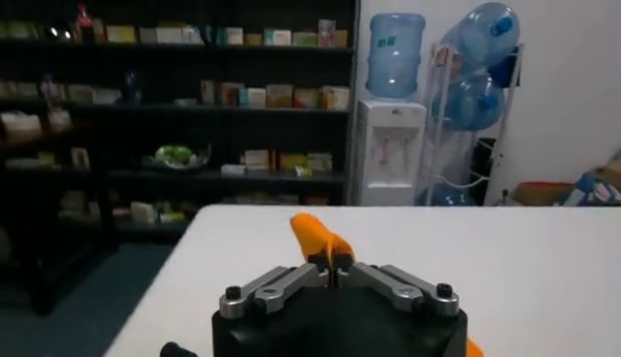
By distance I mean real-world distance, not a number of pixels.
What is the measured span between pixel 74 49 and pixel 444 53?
203.9cm

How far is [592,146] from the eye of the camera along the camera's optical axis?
6.739 ft

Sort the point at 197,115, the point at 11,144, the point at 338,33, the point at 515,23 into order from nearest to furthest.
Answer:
the point at 11,144 < the point at 515,23 < the point at 338,33 < the point at 197,115

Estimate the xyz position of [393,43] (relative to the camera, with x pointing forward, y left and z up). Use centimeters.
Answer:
(152.9, -38.5, 66.5)

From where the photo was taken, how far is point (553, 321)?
39.9 centimetres

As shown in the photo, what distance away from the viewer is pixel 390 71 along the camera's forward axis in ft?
5.266

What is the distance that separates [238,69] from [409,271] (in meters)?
1.691

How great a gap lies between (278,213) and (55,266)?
1.698 metres

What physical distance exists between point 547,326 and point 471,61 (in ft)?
4.851

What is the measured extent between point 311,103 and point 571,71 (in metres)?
1.566

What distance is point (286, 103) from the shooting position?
181.7 cm

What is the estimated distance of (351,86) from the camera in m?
1.772

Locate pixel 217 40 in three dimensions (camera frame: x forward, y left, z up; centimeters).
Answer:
(163.5, 49.3, 72.7)

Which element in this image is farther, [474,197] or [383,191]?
[474,197]

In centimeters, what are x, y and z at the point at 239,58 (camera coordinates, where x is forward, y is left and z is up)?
(184.1, 43.1, 71.0)

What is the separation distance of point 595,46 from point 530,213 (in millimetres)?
1857

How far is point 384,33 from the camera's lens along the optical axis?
5.006ft

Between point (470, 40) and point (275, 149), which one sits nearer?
point (470, 40)

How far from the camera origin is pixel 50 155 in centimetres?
190.9

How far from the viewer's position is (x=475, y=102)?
1.507m

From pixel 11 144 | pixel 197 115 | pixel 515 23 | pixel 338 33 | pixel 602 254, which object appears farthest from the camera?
pixel 197 115

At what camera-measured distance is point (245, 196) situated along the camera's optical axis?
6.514 ft
